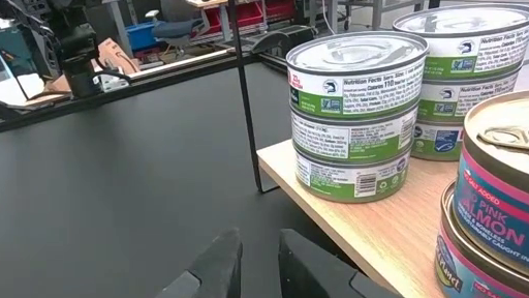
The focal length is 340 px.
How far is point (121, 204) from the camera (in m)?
0.360
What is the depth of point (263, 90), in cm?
57.4
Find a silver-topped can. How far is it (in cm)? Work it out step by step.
Location: (355, 71)
Edge pixels: (289, 81), (423, 70)
Apparent size = √((423 − 289)² + (81 − 70)²) = 134 px
True size ≈ 7.7 cm
Distance = focal length × true size / apparent size = 340 × 7.7 / 134 = 19.5 cm
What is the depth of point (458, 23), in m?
0.231
